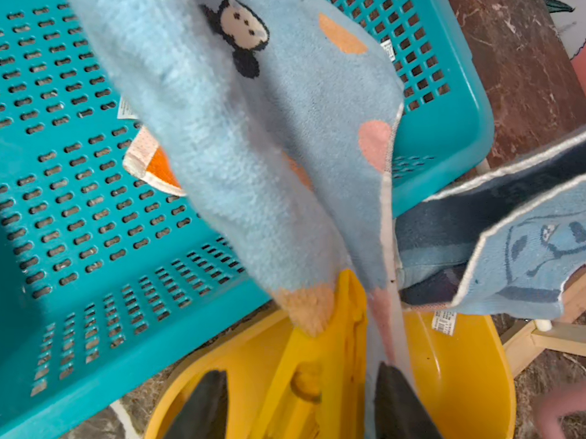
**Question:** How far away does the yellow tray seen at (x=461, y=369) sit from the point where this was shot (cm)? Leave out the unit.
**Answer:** 31.2

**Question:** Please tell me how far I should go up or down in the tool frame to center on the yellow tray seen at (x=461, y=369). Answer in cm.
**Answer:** down by 18.7

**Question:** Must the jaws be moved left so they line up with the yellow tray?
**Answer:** nope

